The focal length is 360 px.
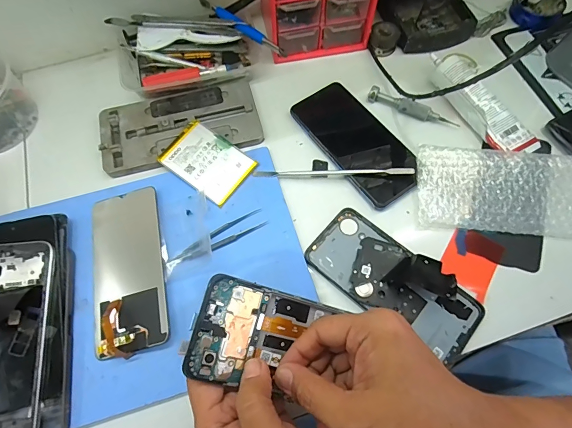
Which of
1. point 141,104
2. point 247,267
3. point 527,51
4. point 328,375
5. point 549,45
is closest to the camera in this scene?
point 527,51

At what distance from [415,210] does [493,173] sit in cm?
8.7

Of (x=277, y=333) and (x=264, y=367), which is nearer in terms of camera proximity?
(x=264, y=367)

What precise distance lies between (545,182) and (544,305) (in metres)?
0.123

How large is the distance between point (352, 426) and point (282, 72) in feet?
1.293

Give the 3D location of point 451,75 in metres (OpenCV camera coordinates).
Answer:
(0.189, -0.158, 0.409)

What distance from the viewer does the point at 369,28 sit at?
1.461 feet

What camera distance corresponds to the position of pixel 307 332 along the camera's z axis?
0.260m

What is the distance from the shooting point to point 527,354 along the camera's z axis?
1.565 feet

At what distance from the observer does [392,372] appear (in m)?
0.217

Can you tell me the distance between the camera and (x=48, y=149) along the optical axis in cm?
41.6

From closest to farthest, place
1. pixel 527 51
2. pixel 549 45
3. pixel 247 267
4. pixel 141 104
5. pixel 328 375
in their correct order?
pixel 527 51, pixel 328 375, pixel 247 267, pixel 141 104, pixel 549 45

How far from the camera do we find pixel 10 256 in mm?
327

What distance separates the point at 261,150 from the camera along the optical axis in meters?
0.402

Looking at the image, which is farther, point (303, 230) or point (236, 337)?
point (303, 230)

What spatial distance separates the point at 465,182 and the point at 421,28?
0.233 m

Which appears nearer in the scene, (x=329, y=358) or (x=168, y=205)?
(x=329, y=358)

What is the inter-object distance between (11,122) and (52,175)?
89 mm

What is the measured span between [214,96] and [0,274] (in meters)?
0.280

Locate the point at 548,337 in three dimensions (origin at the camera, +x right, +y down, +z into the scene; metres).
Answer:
(0.373, 0.176, 0.510)

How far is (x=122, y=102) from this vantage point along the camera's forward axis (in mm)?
429

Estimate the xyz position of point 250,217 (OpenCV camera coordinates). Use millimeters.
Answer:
(-36, 3, 370)

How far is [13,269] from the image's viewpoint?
32.4 centimetres
